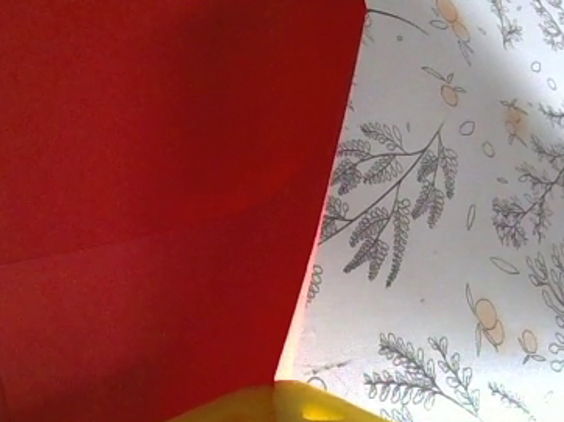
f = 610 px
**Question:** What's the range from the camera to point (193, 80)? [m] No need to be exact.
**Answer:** 0.13

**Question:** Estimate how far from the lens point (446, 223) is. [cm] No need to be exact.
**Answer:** 18

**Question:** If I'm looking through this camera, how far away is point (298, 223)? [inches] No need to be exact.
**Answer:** 5

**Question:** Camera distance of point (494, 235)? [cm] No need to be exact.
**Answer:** 19

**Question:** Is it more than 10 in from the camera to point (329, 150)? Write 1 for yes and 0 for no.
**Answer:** 0

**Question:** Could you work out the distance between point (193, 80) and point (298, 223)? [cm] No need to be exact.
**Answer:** 4

